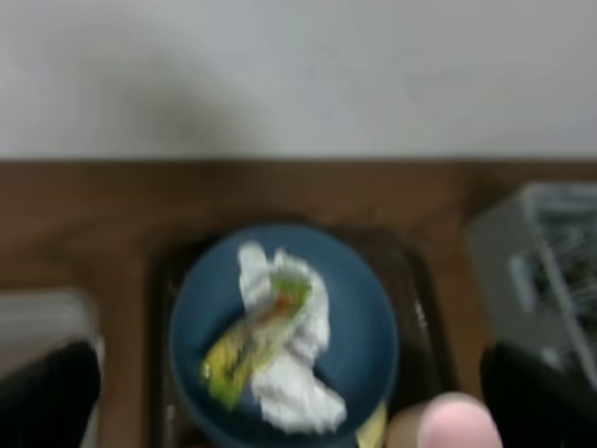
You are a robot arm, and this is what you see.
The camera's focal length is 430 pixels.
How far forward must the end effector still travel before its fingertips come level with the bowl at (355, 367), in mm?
roughly 229 mm
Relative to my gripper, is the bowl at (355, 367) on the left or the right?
right
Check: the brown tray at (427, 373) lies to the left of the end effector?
no
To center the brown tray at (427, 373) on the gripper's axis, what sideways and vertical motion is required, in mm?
142 mm to the right, 268 mm down
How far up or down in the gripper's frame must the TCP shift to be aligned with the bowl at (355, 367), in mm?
239 mm down
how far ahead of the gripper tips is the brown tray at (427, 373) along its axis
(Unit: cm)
roughly 24.8 cm
